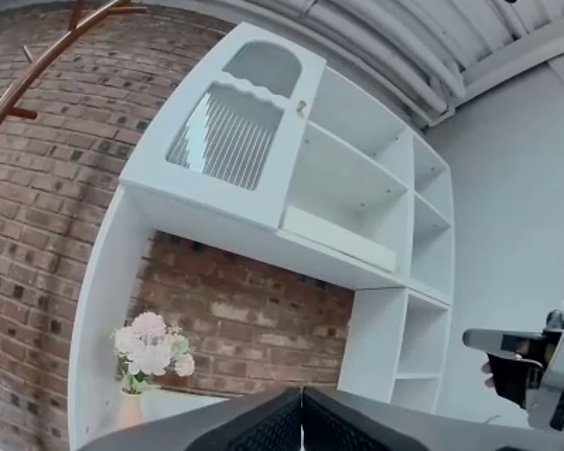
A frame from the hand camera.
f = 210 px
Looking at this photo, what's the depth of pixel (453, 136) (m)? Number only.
1.286
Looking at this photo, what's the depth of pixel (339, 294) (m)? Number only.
0.814
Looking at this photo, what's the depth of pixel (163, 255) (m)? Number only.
0.623
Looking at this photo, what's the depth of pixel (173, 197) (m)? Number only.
0.375
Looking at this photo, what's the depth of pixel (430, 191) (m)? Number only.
0.906
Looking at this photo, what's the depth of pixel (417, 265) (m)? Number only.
0.807
